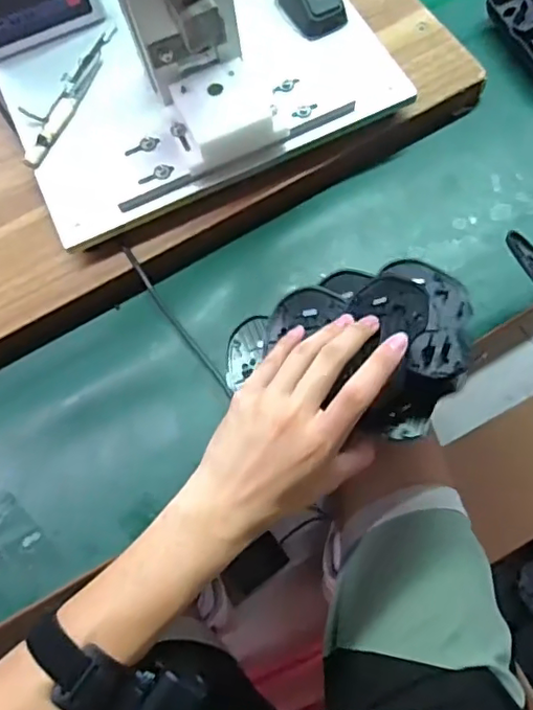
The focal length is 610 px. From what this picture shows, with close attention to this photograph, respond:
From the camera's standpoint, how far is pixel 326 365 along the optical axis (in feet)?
1.252

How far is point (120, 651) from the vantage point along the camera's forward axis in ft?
1.183

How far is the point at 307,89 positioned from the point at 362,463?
295 mm

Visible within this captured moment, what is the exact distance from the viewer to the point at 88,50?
0.523m

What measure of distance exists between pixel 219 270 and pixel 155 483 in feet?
0.614

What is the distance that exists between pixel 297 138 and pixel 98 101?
166 mm

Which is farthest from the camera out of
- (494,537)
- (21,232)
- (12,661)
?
(494,537)

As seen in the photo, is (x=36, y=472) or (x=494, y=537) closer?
(x=36, y=472)

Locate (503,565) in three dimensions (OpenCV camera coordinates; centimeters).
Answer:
(33.5, 29.7, 85.0)

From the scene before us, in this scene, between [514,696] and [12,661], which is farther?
[514,696]

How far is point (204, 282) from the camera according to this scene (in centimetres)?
52.0

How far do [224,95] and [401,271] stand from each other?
18.6 centimetres

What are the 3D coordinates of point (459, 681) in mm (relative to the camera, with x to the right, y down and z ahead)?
(163, 275, 510)

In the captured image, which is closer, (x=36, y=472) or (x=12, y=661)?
(x=12, y=661)

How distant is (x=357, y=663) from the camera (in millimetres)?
559

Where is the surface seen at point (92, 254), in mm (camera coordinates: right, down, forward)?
(-135, -79, 481)

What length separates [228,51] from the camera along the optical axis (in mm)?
455

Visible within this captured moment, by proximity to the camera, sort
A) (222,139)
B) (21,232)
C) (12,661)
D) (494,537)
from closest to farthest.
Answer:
(12,661) → (222,139) → (21,232) → (494,537)

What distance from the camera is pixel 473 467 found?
0.849 metres

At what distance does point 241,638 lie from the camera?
1083 mm

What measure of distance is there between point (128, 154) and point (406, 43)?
0.859ft

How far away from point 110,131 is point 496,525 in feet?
2.313

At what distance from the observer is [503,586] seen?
851mm
